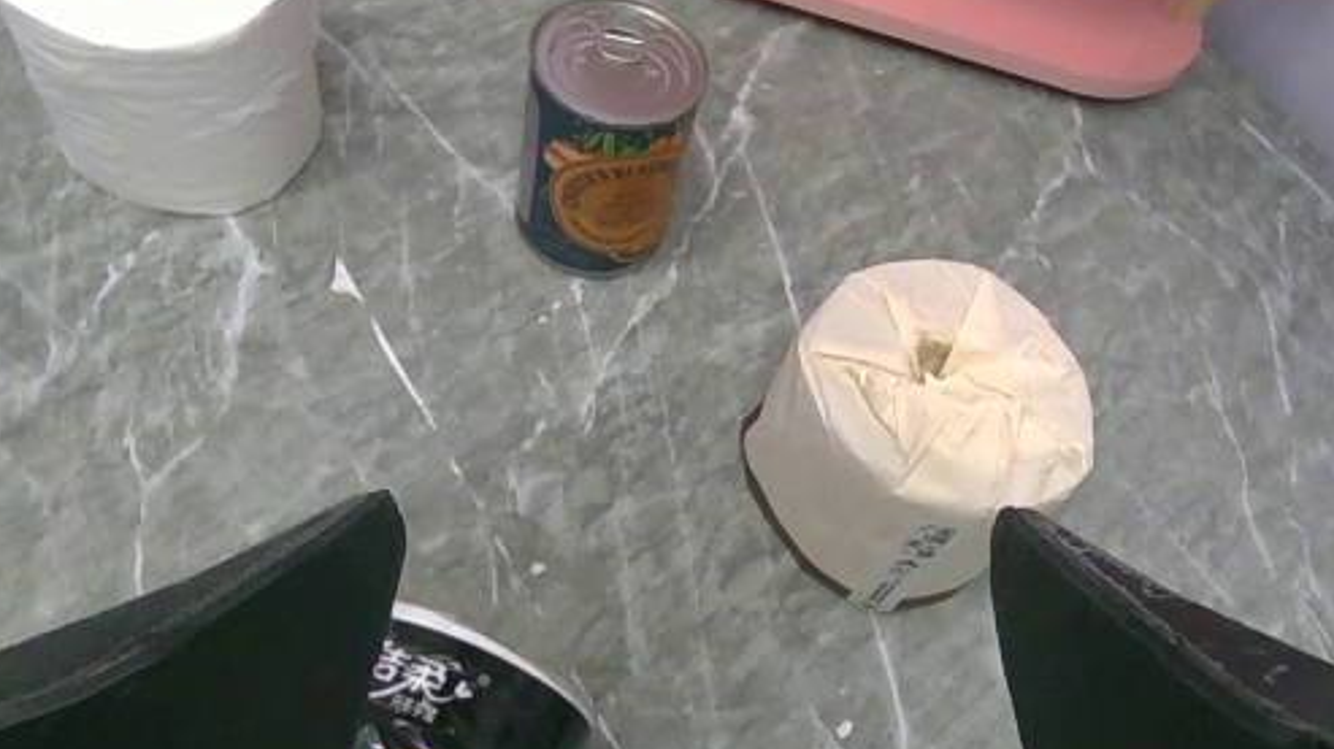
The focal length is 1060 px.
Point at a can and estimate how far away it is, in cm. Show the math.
Position in the image: (618, 71)
Endpoints: (525, 129), (687, 144)
Span in pixels = √((687 - 525)² + (144 - 129)²) = 163 px
Real span ≈ 6.8 cm
Depth = focal length · real span / span in pixels = 1060 · 6.8 / 163 = 44.2 cm
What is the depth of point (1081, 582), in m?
0.112
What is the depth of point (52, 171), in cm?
47.2
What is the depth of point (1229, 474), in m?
0.546
